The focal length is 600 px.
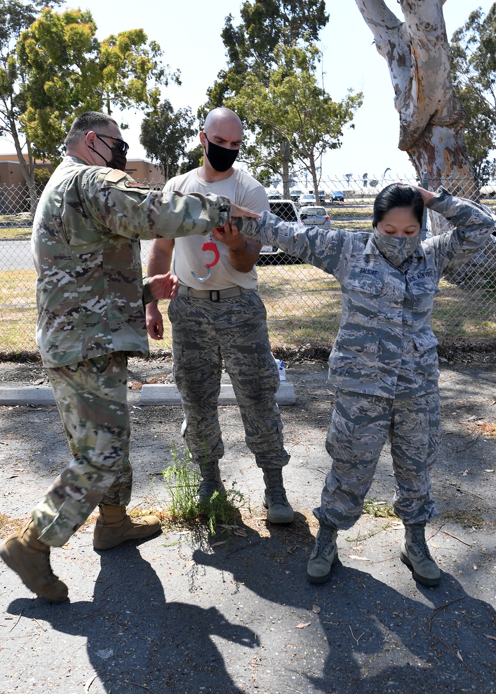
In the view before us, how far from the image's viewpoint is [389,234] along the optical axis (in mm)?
2741

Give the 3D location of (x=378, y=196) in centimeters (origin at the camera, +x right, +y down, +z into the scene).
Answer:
(60, -69, 275)

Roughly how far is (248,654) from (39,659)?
88cm

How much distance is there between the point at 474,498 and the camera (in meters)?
3.79

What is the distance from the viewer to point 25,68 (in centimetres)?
2800

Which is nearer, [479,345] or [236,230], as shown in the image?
[236,230]

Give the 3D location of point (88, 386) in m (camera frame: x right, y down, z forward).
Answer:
(-0.74, 0.18, 2.78)

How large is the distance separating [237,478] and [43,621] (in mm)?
1698

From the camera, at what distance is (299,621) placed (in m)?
2.71

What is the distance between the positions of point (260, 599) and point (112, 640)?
71 cm

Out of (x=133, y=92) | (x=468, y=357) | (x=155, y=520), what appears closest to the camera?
(x=155, y=520)

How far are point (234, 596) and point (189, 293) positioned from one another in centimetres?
162

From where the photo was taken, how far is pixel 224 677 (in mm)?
2395

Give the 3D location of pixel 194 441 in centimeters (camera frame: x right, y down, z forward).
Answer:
(-32, 57, 362)

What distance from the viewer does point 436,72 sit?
8.13 metres

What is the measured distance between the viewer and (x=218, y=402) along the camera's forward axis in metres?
5.61

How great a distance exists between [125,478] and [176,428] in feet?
5.92

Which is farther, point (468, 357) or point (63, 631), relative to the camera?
point (468, 357)

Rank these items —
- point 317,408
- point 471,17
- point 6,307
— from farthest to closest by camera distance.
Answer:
1. point 471,17
2. point 6,307
3. point 317,408

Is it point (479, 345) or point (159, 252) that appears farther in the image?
point (479, 345)

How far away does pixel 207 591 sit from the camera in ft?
9.70

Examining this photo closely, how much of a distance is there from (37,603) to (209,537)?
97 centimetres

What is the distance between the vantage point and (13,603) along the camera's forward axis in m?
2.89
